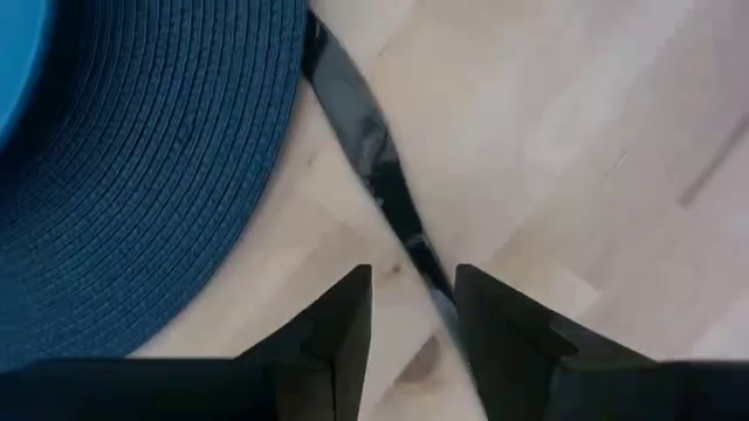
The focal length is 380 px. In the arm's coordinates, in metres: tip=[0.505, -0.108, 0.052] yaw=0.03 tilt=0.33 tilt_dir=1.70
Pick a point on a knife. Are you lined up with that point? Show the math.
Knife: at (371, 170)
Going straight down, the gripper lands at: (404, 251)
Gap right in the picture ≈ -0.014 m
Gap up in the picture ≈ 0.034 m
Picture right, in the arm's axes = (cos(yaw), sin(yaw)) = (cos(0.03), sin(0.03)) = (1.000, 0.030)
Picture up, in the arm's axes = (-sin(yaw), cos(yaw)) = (-0.030, 1.000)
Move = gap right × picture right + gap up × picture up = -0.014 × (1.000, 0.030) + 0.034 × (-0.030, 1.000) = (-0.015, 0.034) m
Target = tip + move = (0.505, -0.108) + (-0.015, 0.034) = (0.490, -0.074) m
Length of the move = √((-0.015)² + 0.034²) = 0.037 m
Lined up (within 0.02 m)? 0.037 ≥ 0.02, so no
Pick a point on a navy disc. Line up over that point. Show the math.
Navy disc: at (153, 176)
Going straight down, the gripper lands at: (404, 251)
Gap right in the picture ≈ -0.106 m
Gap up in the picture ≈ 0.032 m
Picture right, in the arm's axes = (cos(yaw), sin(yaw)) = (cos(0.03), sin(0.03)) = (1.000, 0.030)
Picture up, in the arm's axes = (-sin(yaw), cos(yaw)) = (-0.030, 1.000)
Move = gap right × picture right + gap up × picture up = -0.106 × (1.000, 0.030) + 0.032 × (-0.030, 1.000) = (-0.107, 0.029) m
Target = tip + move = (0.505, -0.108) + (-0.107, 0.029) = (0.398, -0.079) m
Length of the move = √((-0.107)² + 0.029²) = 0.111 m
Lined up before moving (within 0.02 m)? 0.111 ≥ 0.02, so no
